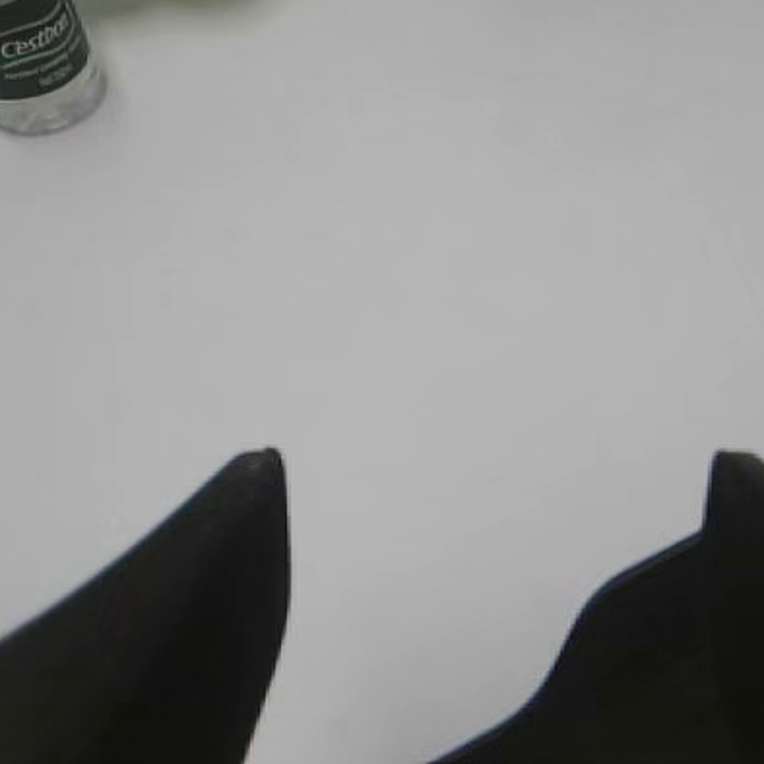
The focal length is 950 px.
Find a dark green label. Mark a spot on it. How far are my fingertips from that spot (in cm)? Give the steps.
Where the fingertips would meet: at (489, 514), depth: about 12.0 cm
Dark green label: at (16, 33), depth: about 42.0 cm
Forward = object depth - fingertip depth = 42.0 - 12.0 = 30.0 cm
Right of the fingertips: about -20.1 cm
Down from the fingertips: about -13.2 cm
Distance = sqrt(forward^2 + right^2 + down^2) = sqrt(30.0^2 + (-20.1)^2 + (-13.2)^2) = 38.4 cm
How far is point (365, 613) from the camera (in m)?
0.331
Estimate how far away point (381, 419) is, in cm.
37.7
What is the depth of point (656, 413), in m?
0.383
